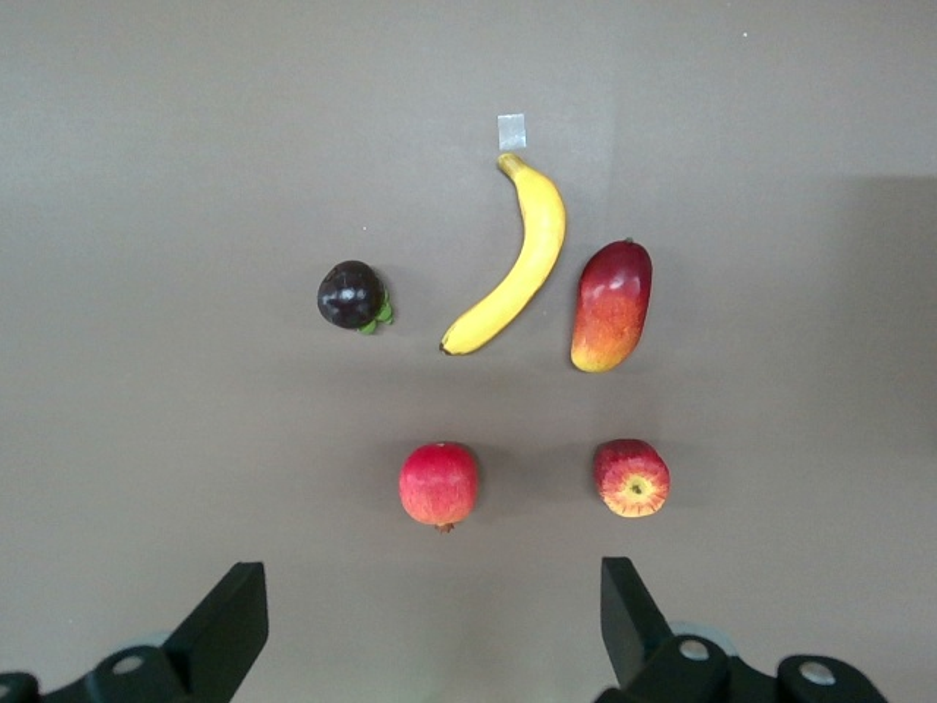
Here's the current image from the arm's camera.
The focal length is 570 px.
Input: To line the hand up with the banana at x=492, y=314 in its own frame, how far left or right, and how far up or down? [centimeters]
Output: To line the gripper up with the banana at x=492, y=314 in its own frame, it should move 2.7 centimeters right and 7.1 centimeters up.
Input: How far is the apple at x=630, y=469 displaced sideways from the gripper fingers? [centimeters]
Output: 15.2 centimeters right to line up with the apple at x=630, y=469.
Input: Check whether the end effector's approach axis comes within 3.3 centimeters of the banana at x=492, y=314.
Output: No.
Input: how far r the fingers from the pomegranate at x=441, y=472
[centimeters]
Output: Something like 36.2 centimeters.
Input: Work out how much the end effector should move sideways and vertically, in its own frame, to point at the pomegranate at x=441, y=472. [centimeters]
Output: To center the pomegranate at x=441, y=472 on the tool axis, the gripper moves 1.9 centimeters left and 7.4 centimeters down.
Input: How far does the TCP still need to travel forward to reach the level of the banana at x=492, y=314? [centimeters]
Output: Estimated 36.0 centimeters.
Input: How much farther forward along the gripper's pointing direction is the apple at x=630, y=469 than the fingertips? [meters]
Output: The apple at x=630, y=469 is 0.343 meters ahead.
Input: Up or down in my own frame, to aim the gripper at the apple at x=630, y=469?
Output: In the end effector's frame, the vertical direction toward the apple at x=630, y=469 is down.
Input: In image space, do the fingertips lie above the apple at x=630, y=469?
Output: No.
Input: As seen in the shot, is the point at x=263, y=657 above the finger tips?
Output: No.
